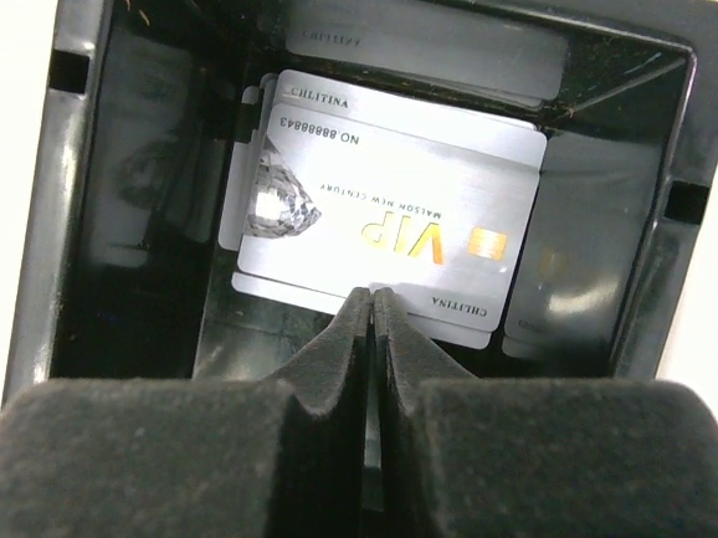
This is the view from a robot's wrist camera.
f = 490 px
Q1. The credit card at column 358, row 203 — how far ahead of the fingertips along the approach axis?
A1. 0.021 metres.

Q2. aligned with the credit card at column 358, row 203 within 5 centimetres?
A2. Yep.

